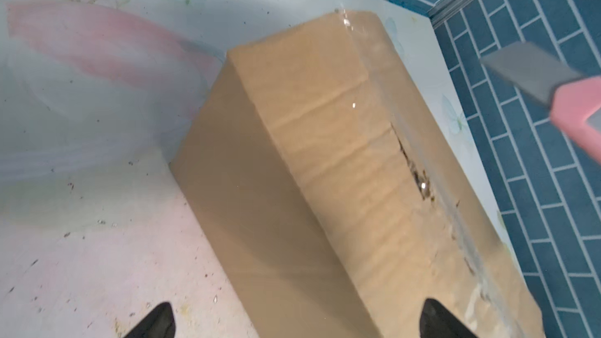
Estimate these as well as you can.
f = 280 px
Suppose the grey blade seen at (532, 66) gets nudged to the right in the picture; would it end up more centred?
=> no
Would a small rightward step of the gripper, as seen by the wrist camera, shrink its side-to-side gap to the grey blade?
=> yes
